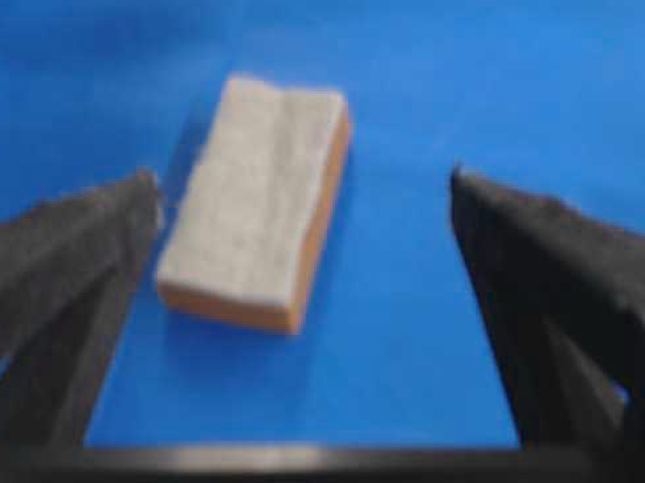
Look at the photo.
**Question:** Confirm or deny: the sponge is wider than 10 centimetres. (yes/no)
**Answer:** no

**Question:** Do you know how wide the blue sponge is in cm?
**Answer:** not visible

